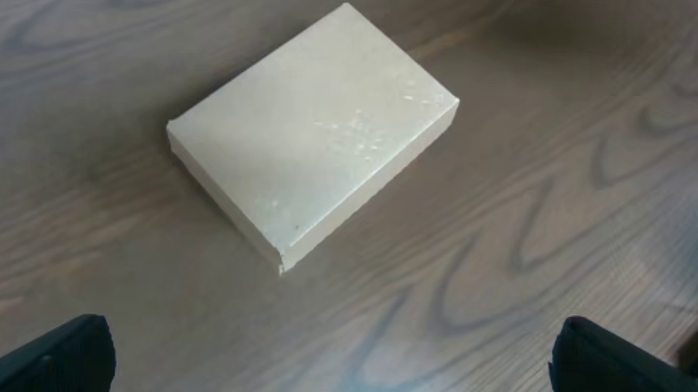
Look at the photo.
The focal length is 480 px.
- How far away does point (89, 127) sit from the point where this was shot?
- ~454 millimetres
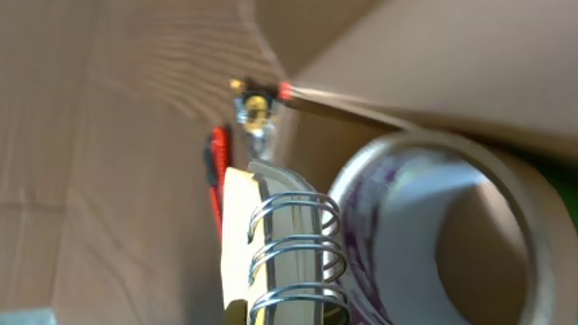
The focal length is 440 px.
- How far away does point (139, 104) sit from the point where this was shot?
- ~559 millimetres
